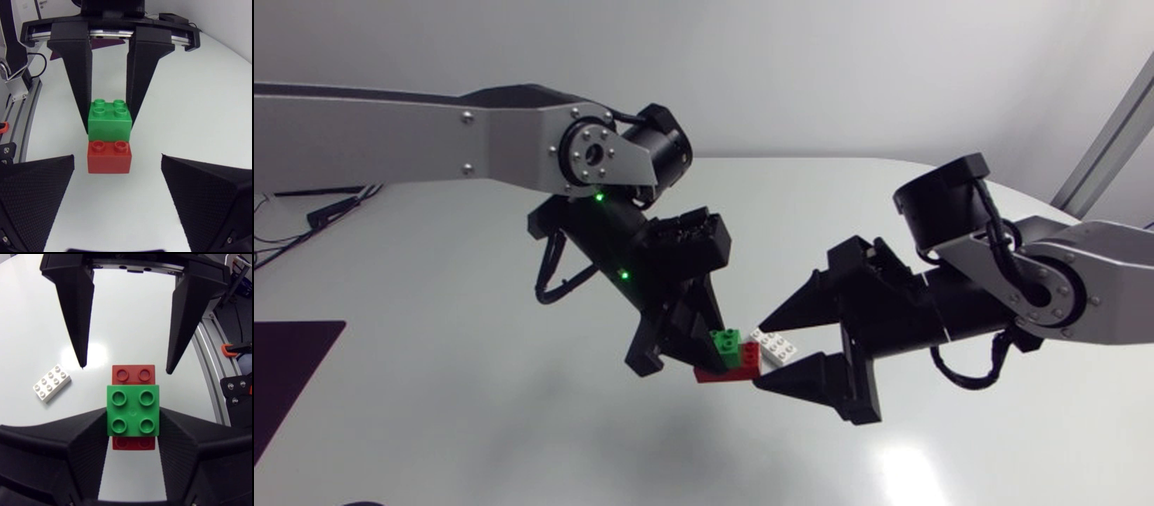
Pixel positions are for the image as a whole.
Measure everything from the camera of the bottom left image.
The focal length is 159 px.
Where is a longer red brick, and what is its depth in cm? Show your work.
Position in the image: (133, 374)
Opposite edges: (111, 374), (154, 374)
Size in pixels = 154 - 111 = 43 px
Real size ≈ 3.3 cm
Depth = focal length * real size / size in pixels = 159 * 3.3 / 43 = 12.2 cm
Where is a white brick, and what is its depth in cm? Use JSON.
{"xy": [52, 383], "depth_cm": 23.8}
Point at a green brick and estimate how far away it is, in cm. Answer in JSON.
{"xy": [133, 409], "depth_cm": 9.6}
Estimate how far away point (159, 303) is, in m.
0.393
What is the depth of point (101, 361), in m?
0.291
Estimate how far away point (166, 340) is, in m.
0.338
